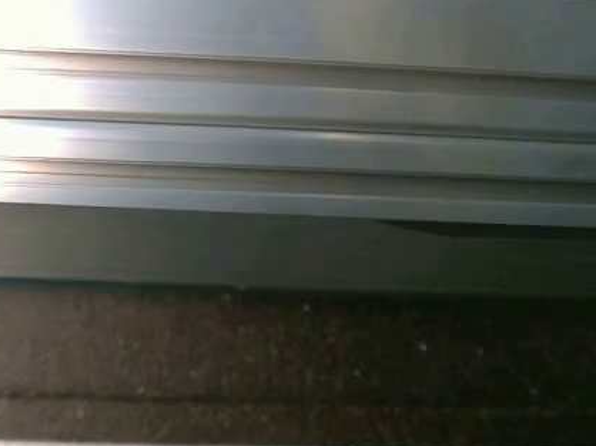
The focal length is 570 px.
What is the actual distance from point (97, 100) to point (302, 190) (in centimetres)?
9.0

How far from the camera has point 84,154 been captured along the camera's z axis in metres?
0.23

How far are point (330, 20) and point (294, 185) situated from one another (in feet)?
0.22

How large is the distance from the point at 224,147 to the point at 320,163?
4.0 cm

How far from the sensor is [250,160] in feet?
0.77

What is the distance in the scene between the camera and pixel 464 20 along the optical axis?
8.72 inches

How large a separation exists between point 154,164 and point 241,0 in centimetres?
7.4

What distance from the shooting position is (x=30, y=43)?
0.708ft

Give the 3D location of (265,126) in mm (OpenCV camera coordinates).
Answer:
(-13, -40, 230)

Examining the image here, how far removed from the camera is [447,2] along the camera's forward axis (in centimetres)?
22.0

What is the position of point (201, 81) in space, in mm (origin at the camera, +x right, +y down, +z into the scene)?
(-38, -56, 223)

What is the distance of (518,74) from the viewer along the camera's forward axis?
22.8 cm

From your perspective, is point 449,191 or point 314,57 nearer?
point 314,57

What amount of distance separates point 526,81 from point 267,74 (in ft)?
0.35

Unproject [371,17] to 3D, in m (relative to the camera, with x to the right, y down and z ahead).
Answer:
(0.029, -0.081, 0.220)

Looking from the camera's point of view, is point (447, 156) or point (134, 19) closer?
point (134, 19)

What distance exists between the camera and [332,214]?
0.24 meters

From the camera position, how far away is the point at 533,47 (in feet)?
0.74

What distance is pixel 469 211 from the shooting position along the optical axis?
0.803ft

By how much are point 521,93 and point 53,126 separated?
0.625 ft
